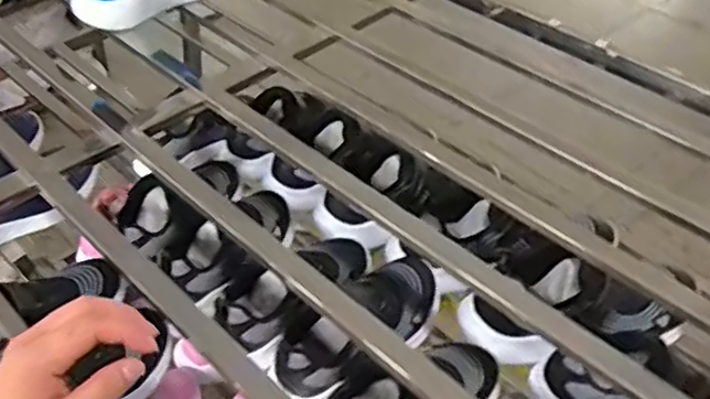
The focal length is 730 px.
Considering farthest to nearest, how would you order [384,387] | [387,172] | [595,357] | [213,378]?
[213,378] > [387,172] > [384,387] > [595,357]

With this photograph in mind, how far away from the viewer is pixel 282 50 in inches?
34.51

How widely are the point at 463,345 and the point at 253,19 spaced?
45.1 cm

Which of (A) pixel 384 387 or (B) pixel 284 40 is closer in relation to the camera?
(A) pixel 384 387

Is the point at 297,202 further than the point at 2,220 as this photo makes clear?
Yes

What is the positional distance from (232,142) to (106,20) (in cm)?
20.8

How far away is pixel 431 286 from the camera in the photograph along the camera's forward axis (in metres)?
0.76

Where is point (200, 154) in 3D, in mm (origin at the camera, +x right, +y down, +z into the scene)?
(-192, -55, 885)

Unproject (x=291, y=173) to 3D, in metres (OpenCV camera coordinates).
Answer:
(-0.074, -0.030, 0.839)

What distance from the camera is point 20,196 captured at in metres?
0.59

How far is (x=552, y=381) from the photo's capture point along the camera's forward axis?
68.3 cm

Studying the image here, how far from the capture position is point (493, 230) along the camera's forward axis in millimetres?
754

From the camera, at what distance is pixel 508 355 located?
0.72 m

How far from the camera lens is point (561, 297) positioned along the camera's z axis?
72.3 centimetres

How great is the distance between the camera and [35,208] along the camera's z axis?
79.2 centimetres

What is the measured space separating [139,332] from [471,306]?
402mm

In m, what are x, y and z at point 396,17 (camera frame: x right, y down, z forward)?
(0.046, -0.209, 0.839)

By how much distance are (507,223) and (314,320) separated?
0.22 m

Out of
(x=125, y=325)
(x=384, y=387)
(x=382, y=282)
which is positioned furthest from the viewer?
(x=382, y=282)

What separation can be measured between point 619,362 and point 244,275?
1.171ft

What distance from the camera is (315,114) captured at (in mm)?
866

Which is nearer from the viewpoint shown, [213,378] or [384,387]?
[384,387]

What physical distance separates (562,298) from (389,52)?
0.32 meters
